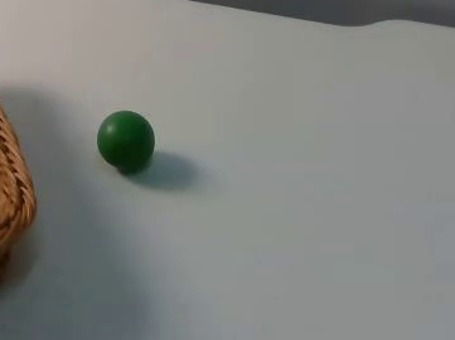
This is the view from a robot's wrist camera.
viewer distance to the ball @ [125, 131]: 56.2 cm.
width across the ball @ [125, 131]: 4.2 cm.
